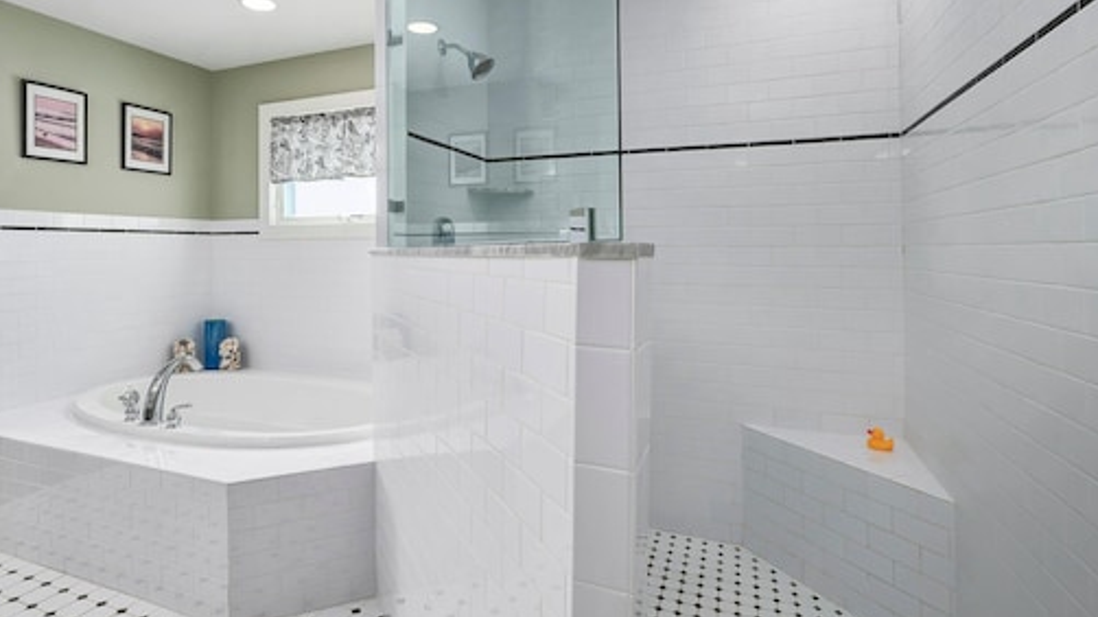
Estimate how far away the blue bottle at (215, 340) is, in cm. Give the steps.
Edge pixels: (216, 318), (212, 369)
Physical size: about 31.1 cm
Size in the image = sqrt((216 - 212)^2 + (369 - 318)^2) = 51 px
Focal length: about 590 px
Distance = focal length * physical size / size in the image = 590 * 31.1 / 51 = 359.8 cm
